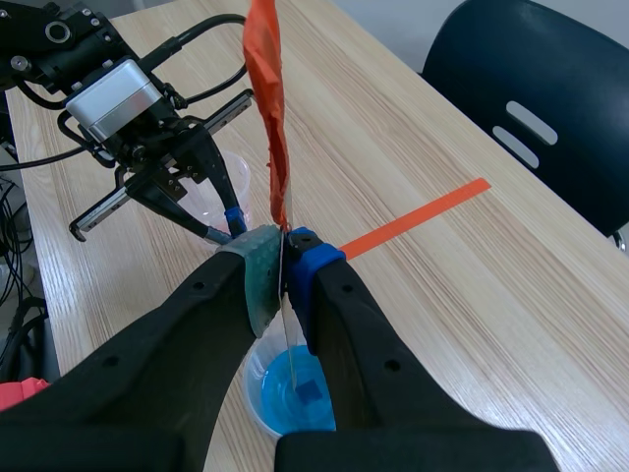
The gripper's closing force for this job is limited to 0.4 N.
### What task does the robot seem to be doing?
It seems to be holding a thin tool over a container of blue contents, perhaps to stir or transfer them.

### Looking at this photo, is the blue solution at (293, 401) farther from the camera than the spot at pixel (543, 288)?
No

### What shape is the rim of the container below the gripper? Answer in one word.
Round

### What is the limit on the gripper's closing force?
The gripper's closing force is limited to 0.4 N.

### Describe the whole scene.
A gripper with dark fingers holds a thin item with an orange upper part over a clear container with something blue in it. Another black robot arm reaches over the light wood table near a second clear container. An orange strip lies on the table and a dark chair stands beside it.

